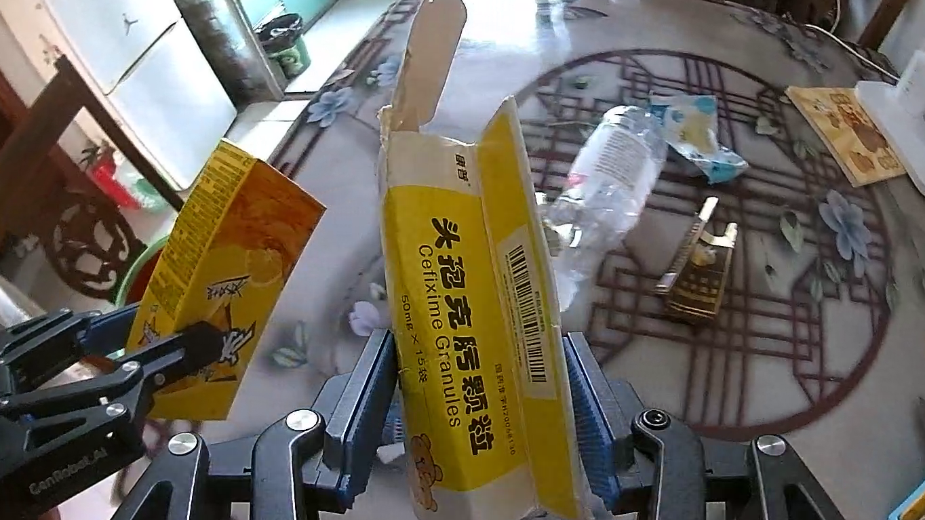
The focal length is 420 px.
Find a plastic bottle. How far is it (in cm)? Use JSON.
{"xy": [616, 170], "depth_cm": 28.0}
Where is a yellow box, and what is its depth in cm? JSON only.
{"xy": [243, 228], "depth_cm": 15.7}
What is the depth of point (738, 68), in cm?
41.6
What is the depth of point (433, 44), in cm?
13.0
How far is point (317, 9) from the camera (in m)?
2.189
